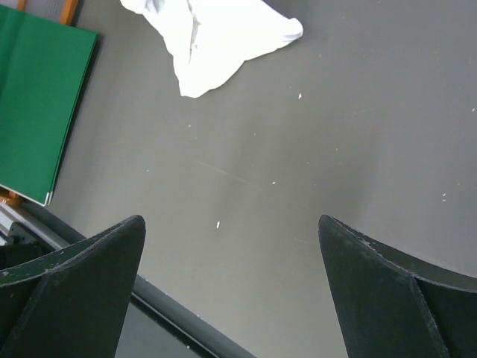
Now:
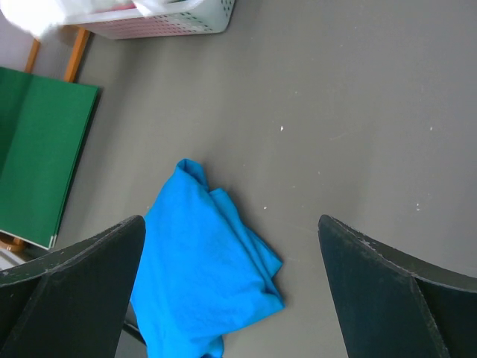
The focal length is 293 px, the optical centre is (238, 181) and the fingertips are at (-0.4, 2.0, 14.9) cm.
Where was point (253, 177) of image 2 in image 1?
[262, 149]
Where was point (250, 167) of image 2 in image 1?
[261, 137]
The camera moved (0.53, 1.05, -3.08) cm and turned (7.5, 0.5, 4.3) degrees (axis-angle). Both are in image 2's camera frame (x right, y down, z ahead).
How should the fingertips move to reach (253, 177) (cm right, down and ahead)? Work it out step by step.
In image 1: (262, 149)
Lens distortion: small
Corrected for the turn = (262, 149) rotated by (-7.5, -0.5, -4.3) degrees = (258, 186)
Shift in y = 186 - 177 = 9 px, too small to triangulate
Depth ≈ 39.1 cm
Right of the camera = (x - centre x) · depth / focal length = (253 - 238) · 39.1 / 293 = 2.0 cm
Down from the camera = (y - centre y) · depth / focal length = (177 - 181) · 39.1 / 293 = -0.5 cm
From the fingertips = (right, down, depth) - fingertips = (2.0, -0.5, 39.1) - (-0.4, 2.0, 14.9) = (2.4, -2.5, 24.2) cm
Between the fingers? no
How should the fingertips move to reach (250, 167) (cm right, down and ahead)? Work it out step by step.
In image 1: (261, 137)
Lens distortion: small
Corrected for the turn = (261, 137) rotated by (-7.5, -0.5, -4.3) degrees = (256, 174)
Shift in y = 174 - 167 = 7 px, too small to triangulate
Depth ≈ 39.5 cm
Right of the camera = (x - centre x) · depth / focal length = (250 - 238) · 39.5 / 293 = 1.6 cm
Down from the camera = (y - centre y) · depth / focal length = (167 - 181) · 39.5 / 293 = -1.9 cm
From the fingertips = (right, down, depth) - fingertips = (1.6, -1.9, 39.5) - (-0.4, 2.0, 14.9) = (2.0, -3.9, 24.6) cm
Between the fingers? no
